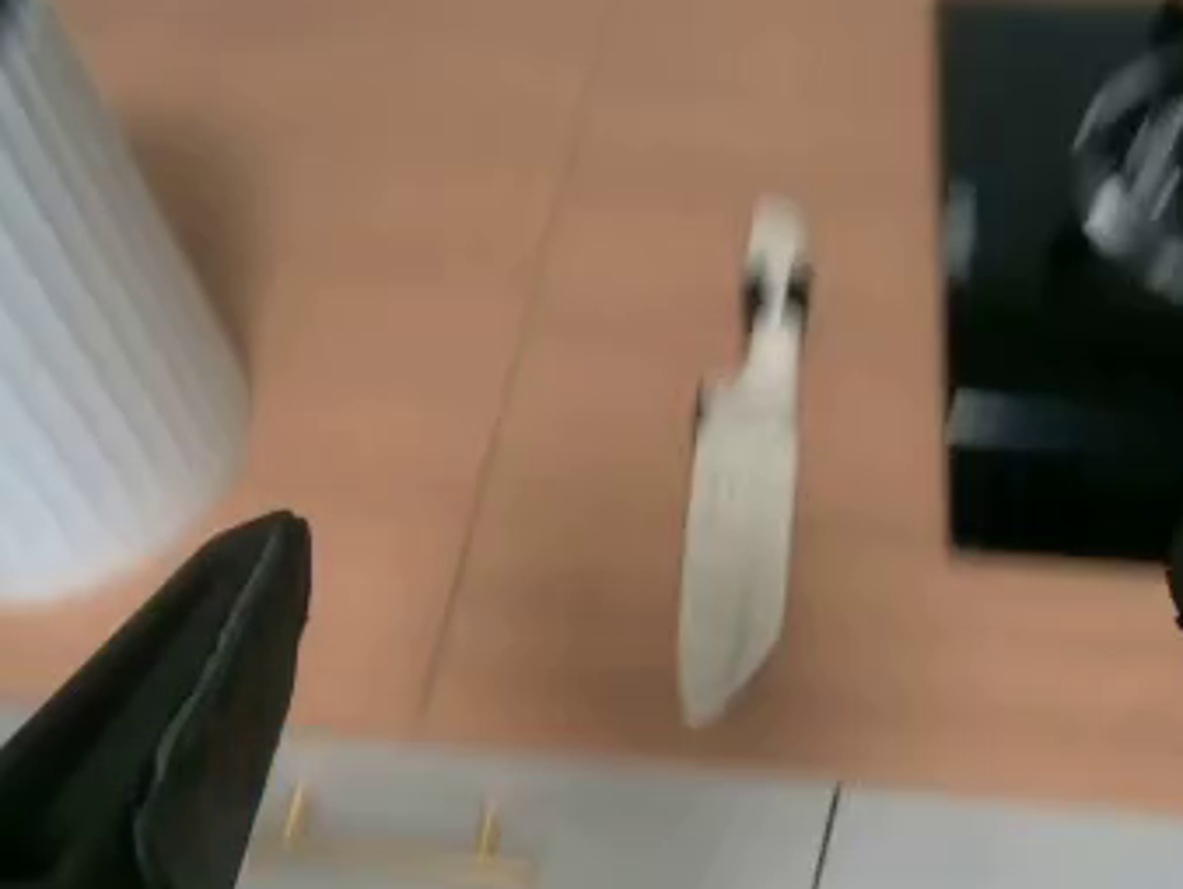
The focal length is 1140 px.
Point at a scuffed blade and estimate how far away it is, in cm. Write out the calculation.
Position in the image: (743, 463)
Endpoints: (688, 554), (789, 562)
Apparent size = √((789 − 688)² + (562 − 554)²) = 101 px
Physical size ≈ 3.7 cm
Depth = focal length × physical size / apparent size = 1140 × 3.7 / 101 = 41.8 cm
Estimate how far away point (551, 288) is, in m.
0.495
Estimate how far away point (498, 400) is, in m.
0.461
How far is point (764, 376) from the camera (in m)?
0.466
